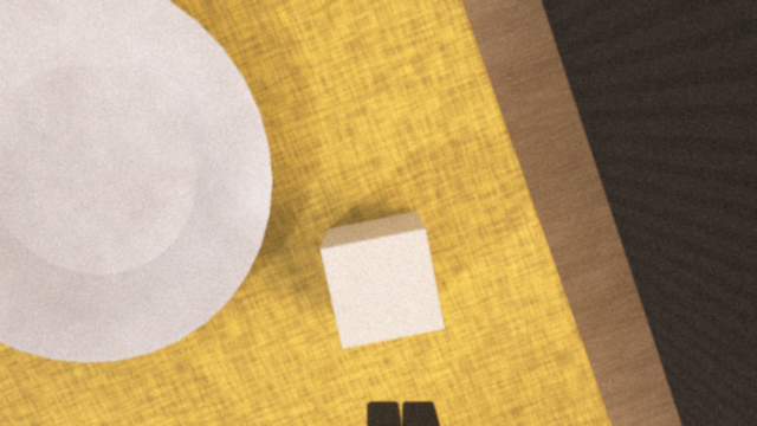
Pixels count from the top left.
is it lined up with the block near 381,279 within 10 millimetres or not no
What left-right and up-down translation of the end effector aligns it with the plate near 121,178, leaving depth alone? 120 millimetres to the left and 68 millimetres up
Work out where to send the fingers, relative to themselves, to reach the surface at 432,97. 19 millimetres to the right, 104 millimetres up and 92 millimetres forward
